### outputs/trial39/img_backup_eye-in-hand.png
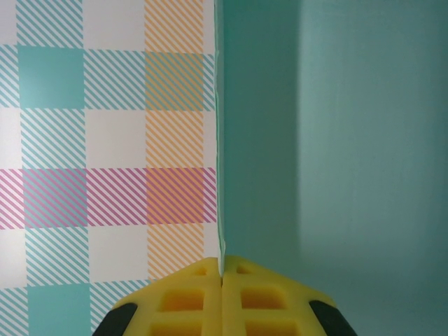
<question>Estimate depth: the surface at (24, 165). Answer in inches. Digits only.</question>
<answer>15.6</answer>
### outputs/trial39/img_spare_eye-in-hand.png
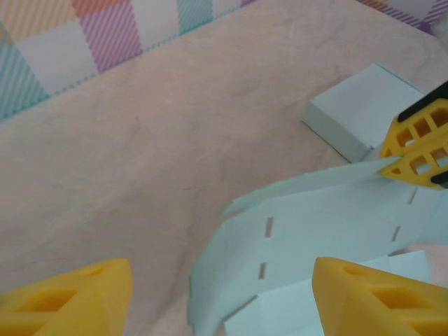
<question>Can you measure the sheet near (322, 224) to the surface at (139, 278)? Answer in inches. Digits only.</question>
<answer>7.2</answer>
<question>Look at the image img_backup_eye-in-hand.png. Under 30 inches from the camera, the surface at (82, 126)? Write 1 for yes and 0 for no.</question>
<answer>1</answer>
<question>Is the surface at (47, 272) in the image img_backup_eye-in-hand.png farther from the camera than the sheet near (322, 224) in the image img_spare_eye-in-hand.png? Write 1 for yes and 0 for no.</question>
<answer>1</answer>
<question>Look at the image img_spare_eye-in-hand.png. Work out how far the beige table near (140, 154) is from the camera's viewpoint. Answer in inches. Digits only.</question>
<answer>14.1</answer>
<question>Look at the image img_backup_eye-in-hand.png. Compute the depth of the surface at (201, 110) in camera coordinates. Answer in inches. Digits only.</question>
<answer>16.8</answer>
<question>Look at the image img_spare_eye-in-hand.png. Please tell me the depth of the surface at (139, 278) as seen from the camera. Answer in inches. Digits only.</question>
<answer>10.8</answer>
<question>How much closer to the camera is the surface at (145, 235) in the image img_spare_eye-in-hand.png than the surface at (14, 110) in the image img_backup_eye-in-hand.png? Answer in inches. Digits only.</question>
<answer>3.6</answer>
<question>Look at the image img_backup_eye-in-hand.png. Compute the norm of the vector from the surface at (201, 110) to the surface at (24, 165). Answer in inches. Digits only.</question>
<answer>10.7</answer>
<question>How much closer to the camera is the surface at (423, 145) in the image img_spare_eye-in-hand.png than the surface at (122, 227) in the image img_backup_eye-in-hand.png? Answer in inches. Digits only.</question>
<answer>10.0</answer>
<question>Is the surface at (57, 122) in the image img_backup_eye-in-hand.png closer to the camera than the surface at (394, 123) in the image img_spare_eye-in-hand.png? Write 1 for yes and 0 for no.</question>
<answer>0</answer>
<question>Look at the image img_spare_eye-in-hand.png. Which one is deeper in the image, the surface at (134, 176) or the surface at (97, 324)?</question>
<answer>surface at (134, 176)</answer>
